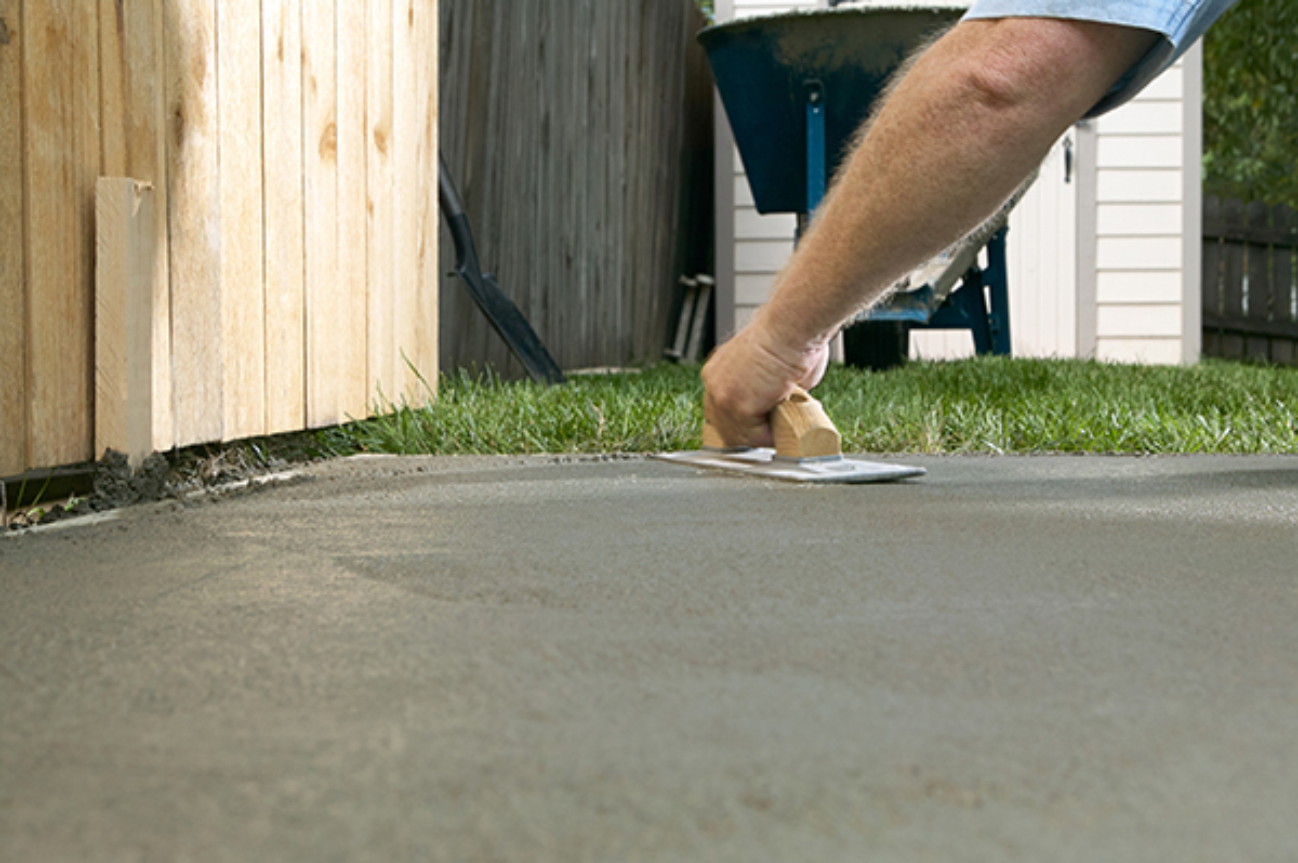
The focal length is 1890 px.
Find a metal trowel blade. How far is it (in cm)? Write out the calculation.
Position in the image: (792, 466)
Endpoints: (656, 455), (922, 474)
Size in pixels = √((922 - 656)² + (474 - 455)²) = 267 px
True size ≈ 30.8 cm
Depth = focal length · true size / size in pixels = 1890 · 30.8 / 267 = 218.0 cm
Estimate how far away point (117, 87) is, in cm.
198.9
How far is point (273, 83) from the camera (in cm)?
232.4
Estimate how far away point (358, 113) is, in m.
2.629
